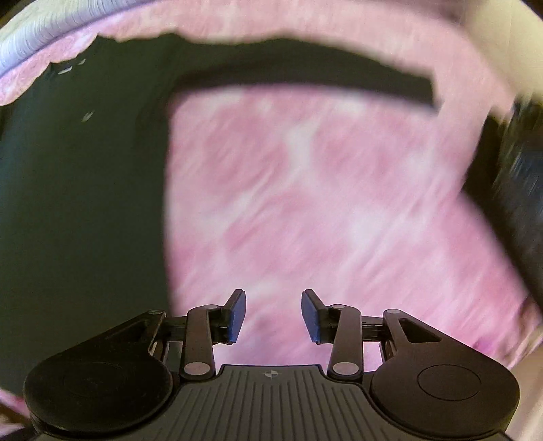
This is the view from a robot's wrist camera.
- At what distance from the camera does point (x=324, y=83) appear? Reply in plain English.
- The camera is 23.4 centimetres from point (x=324, y=83).
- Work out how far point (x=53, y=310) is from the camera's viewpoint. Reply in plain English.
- Point (x=53, y=310) sits about 16.5 centimetres away.
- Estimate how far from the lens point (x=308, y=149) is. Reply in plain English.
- I'd estimate 21.4 centimetres.
